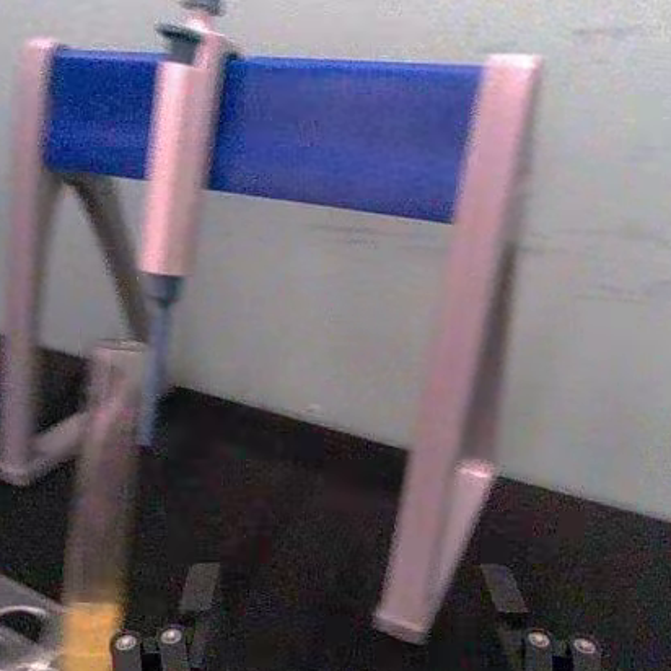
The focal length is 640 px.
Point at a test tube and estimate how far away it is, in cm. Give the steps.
Position in the image: (101, 512)
Edge pixels: (65, 553), (125, 559)
Size in pixels = √((125 - 65)² + (559 - 553)²) = 60 px
Physical size ≈ 2.0 cm
Depth = focal length × physical size / size in pixels = 640 × 2.0 / 60 = 21.3 cm
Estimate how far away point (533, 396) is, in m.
0.44
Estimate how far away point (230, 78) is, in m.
0.32
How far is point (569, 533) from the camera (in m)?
0.41
